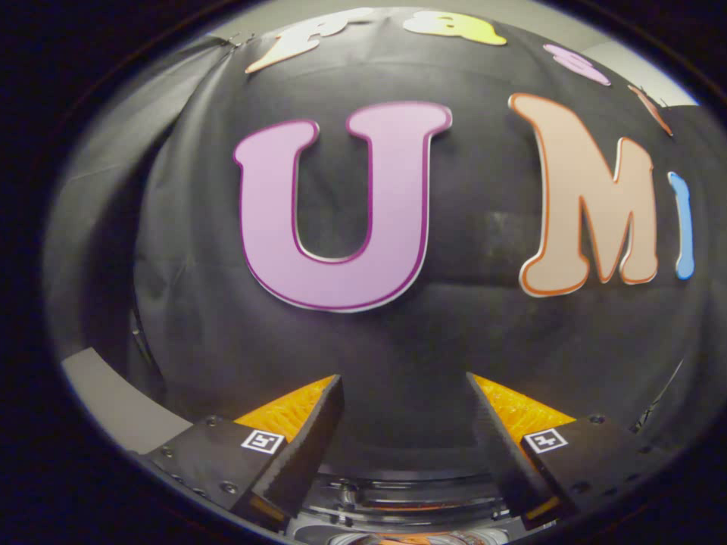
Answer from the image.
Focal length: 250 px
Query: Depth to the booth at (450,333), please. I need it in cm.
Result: Around 29.5 cm.
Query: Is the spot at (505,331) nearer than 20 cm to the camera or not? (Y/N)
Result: N.
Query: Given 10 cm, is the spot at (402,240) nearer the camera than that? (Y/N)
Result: N.
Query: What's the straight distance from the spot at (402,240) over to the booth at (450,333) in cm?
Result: My estimate is 14.9 cm.
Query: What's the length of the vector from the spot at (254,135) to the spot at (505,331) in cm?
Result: My estimate is 50.4 cm.
